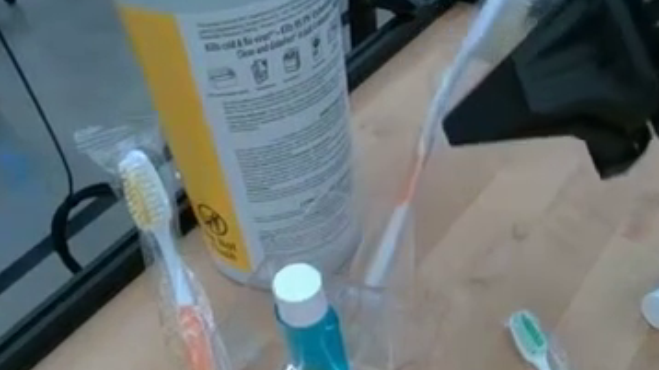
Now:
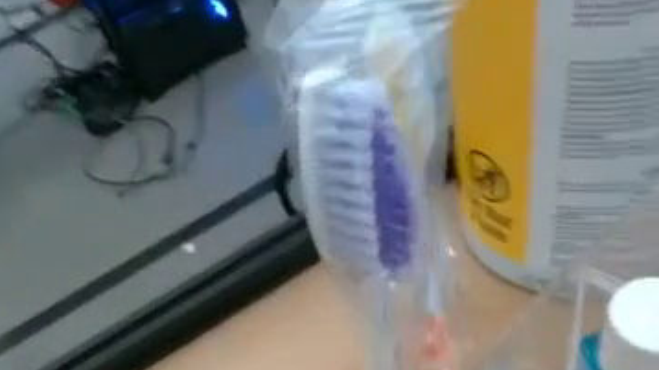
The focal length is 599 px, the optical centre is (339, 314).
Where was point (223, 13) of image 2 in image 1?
out of view
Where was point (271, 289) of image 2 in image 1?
[76, 327]
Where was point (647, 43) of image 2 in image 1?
[272, 137]
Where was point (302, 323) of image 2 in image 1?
[106, 345]
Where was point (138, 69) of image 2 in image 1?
out of view
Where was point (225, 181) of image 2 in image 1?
out of view
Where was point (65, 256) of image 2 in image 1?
out of view
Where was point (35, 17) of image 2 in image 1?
out of view
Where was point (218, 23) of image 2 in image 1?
out of view
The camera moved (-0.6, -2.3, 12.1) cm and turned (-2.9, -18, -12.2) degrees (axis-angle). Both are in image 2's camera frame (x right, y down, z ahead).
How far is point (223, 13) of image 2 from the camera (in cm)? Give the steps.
In image 1: out of view, so can't triangulate
Depth: about 216.2 cm
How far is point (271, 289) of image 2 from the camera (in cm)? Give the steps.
In image 1: (76, 327)
Lens distortion: small
With the camera's turn undone = (76, 327) rotated by (2.9, 18, 12.2) degrees = (284, 264)
Parallax in y = 264 - 289 = -25 px
Pixels from centre = 264 - 314 = -50 px
Depth = (focal length * move down - pixels from centre * move ahead) / parallax = (599 * (-2.3) - (-50) * 12.1) / (-25) = (-1377.7 - (-605)) / (-25) = -772.7 / (-25) = 30.9 cm
